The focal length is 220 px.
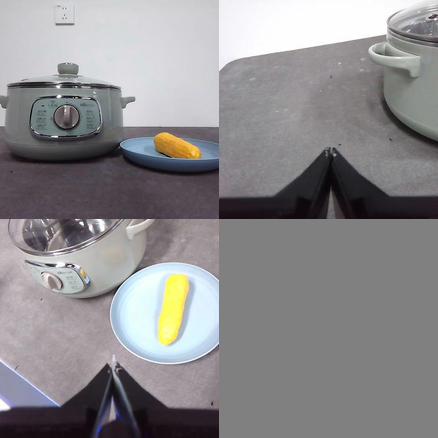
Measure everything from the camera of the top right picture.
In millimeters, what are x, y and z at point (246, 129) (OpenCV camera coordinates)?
(-144, 36, 382)

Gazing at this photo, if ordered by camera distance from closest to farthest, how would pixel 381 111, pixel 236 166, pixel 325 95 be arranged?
1. pixel 236 166
2. pixel 381 111
3. pixel 325 95

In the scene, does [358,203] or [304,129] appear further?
[304,129]

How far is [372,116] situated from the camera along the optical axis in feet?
1.18

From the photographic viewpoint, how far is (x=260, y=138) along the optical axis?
1.163 ft

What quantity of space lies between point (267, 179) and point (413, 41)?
241mm

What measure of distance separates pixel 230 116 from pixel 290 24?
1.436 feet

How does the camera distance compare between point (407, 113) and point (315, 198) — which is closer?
point (315, 198)

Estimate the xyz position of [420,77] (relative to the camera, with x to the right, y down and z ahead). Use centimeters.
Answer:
(10.5, -3.6, 24.6)

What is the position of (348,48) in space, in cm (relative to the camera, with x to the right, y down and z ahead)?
(6.5, -19.3, 69.0)

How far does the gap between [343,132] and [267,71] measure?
0.38m

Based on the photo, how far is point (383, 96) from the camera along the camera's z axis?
40.7 centimetres

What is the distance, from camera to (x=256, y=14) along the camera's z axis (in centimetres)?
72.1

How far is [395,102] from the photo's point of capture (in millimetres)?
311

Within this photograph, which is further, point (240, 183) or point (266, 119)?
point (266, 119)

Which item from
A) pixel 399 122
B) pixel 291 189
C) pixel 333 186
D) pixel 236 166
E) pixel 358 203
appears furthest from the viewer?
pixel 399 122

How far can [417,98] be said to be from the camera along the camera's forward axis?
0.26m

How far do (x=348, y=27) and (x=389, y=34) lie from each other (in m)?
0.51

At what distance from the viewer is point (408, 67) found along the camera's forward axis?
244 mm

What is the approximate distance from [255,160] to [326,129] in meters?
0.12

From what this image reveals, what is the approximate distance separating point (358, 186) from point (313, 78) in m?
0.46

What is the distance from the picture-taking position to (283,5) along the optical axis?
2.334ft

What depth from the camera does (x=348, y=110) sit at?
0.39 m
